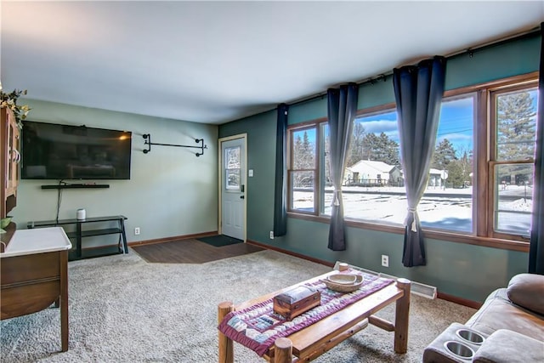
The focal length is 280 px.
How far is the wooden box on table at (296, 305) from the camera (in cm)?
157.9
